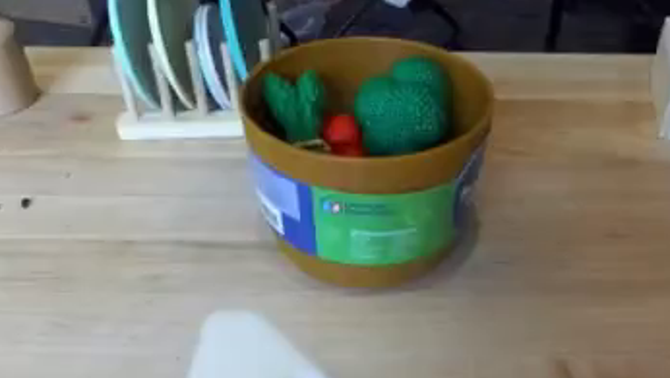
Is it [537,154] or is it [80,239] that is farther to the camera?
[537,154]

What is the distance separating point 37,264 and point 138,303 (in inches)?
2.96

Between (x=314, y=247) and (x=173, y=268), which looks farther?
(x=173, y=268)

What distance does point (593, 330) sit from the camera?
37.1cm

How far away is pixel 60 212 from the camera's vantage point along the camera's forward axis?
0.477 meters

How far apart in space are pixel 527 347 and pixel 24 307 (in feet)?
0.912

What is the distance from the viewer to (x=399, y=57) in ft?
1.446

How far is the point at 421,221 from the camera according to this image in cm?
36.5

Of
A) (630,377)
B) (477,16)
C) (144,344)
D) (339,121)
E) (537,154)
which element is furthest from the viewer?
(477,16)

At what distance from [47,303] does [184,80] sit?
186 mm

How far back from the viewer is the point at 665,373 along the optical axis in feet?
1.132

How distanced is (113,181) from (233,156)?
3.29 inches

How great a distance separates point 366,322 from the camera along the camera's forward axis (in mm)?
383

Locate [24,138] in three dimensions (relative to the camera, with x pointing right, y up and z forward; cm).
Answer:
(-23.1, 3.7, 55.3)

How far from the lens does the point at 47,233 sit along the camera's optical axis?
0.458 metres

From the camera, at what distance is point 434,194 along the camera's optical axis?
1.168 feet

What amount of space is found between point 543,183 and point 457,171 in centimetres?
15.0

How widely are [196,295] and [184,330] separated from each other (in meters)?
0.027

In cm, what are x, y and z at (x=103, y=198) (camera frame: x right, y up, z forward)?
(-15.3, -0.7, 48.7)

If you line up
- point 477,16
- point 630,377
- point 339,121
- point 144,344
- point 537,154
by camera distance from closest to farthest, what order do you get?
point 630,377
point 144,344
point 339,121
point 537,154
point 477,16

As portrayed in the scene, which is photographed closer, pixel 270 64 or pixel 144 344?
pixel 144 344

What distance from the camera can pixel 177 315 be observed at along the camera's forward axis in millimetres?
396

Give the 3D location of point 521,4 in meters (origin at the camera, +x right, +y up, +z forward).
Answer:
(0.804, 0.787, 3.007)
